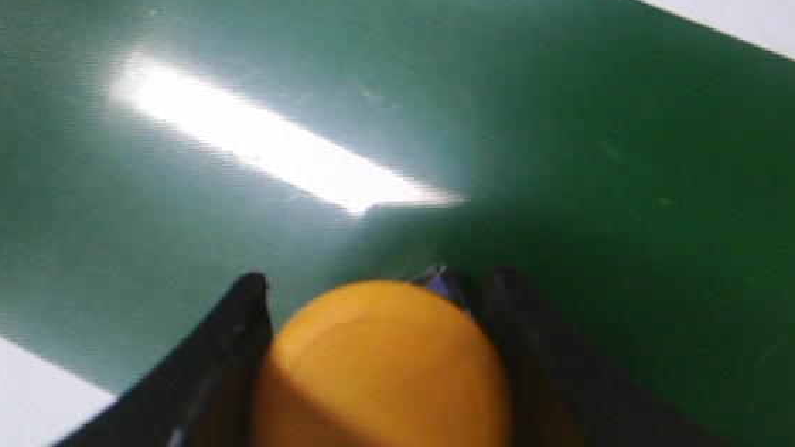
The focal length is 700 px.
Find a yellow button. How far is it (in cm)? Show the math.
Pixel: (382, 393)
Edge pixels: (256, 386), (507, 386)
Span in pixels = 507 - 256 = 251 px
Actual span ~ 3.3 cm
Depth = focal length * actual span / span in pixels = 700 * 3.3 / 251 = 9.2 cm
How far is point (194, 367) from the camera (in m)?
0.08
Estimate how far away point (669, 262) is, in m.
0.17
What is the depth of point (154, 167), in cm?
18.6
